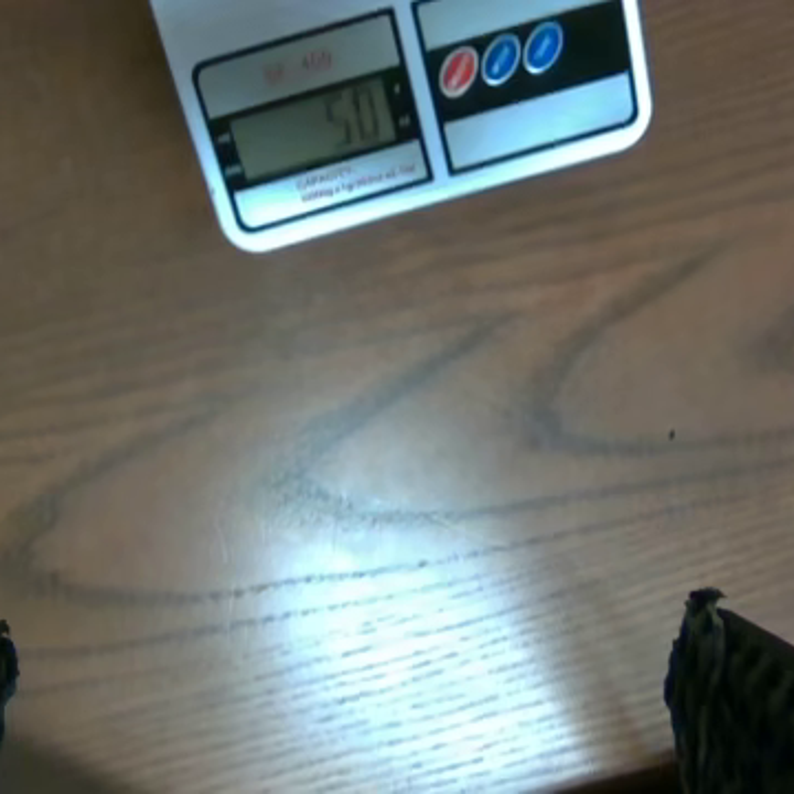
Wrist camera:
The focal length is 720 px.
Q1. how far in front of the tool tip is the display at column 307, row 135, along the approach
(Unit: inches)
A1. around 7.0 inches

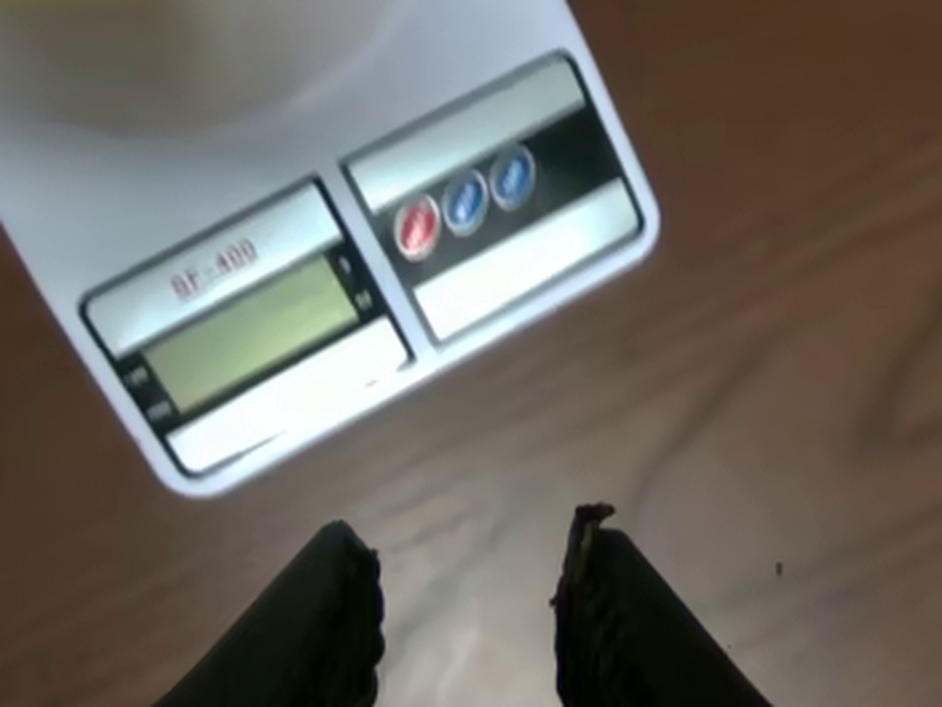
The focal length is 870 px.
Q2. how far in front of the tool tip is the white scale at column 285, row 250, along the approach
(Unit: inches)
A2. around 5.1 inches

